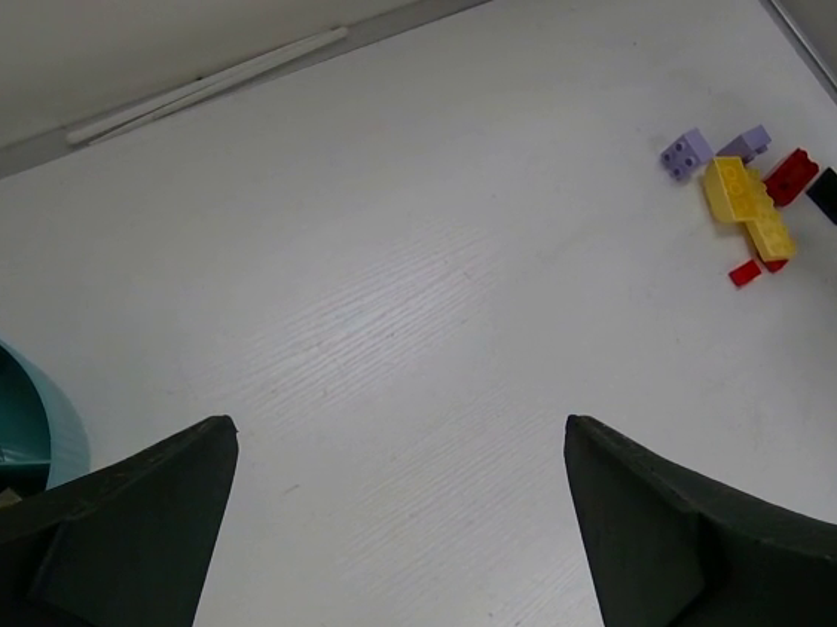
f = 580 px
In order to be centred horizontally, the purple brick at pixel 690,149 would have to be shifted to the left.
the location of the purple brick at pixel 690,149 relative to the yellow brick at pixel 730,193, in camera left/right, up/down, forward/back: 4.1 centimetres left, 3.6 centimetres up and 1.0 centimetres back
